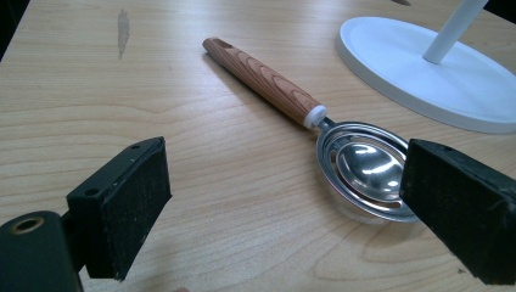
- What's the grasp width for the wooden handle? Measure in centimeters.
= 1.9
